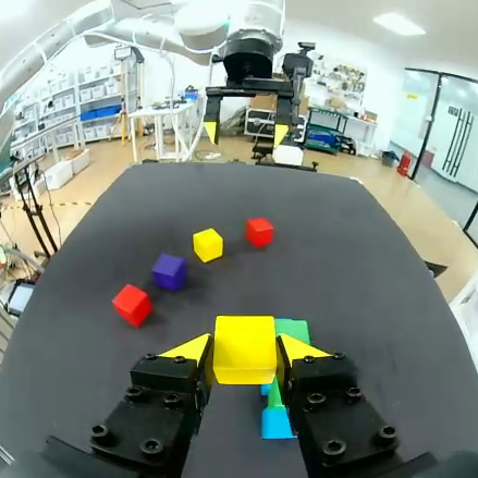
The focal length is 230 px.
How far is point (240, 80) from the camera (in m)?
0.277
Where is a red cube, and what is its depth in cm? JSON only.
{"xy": [133, 304], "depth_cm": 21.4}
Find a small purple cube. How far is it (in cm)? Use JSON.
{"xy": [170, 267], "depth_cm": 25.9}
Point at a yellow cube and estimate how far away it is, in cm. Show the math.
Location: (208, 244)
Endpoints: (203, 230), (213, 259)
Span in the image = √((213 − 203)² + (259 − 230)²) = 31 px
Real span ≈ 4.2 cm
Distance = focal length × real span / span in the image = 230 × 4.2 / 31 = 31.2 cm
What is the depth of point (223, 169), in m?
0.559
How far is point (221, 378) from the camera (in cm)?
10.3
